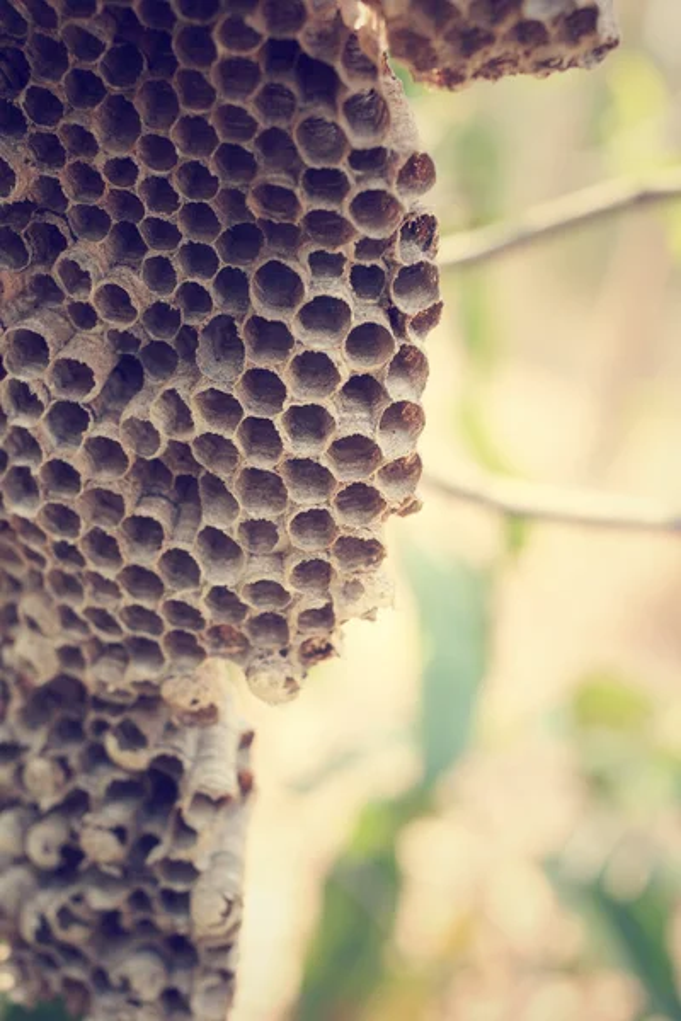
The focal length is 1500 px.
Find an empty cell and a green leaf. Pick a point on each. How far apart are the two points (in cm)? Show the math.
Empty cell: pixel (220, 349), depth ≈ 18.5 cm
Green leaf: pixel (450, 655), depth ≈ 33.2 cm
Difference across the image ≈ 6.5 cm
Depth difference = 33.2 - 18.5 = 14.7 cm
Distance = sqrt(difference across the image^2 + depth difference^2) = sqrt(6.5^2 + 14.7^2) = 16.1 cm
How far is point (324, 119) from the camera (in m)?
0.174
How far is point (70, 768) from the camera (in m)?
0.207
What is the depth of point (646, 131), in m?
0.392
